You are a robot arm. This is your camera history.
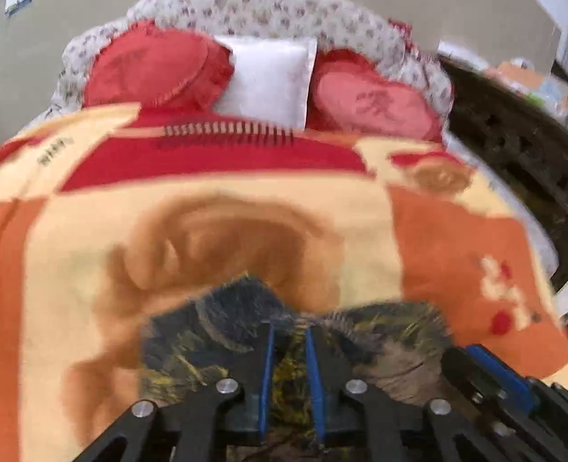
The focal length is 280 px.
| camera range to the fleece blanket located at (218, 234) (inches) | 6.8 |
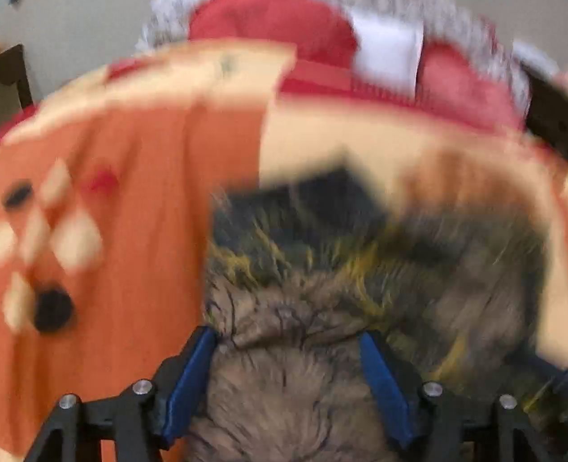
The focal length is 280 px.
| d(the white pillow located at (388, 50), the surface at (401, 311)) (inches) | 26.4 |
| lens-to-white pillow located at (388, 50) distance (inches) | 21.0 |
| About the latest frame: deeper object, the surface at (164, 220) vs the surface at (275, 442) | surface at (164, 220) |
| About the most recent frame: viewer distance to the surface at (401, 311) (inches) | 4.7 |
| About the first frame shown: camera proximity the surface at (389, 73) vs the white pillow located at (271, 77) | white pillow located at (271, 77) |
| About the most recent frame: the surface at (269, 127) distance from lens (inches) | 6.7 |
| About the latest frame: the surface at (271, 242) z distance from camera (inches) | 5.1 |
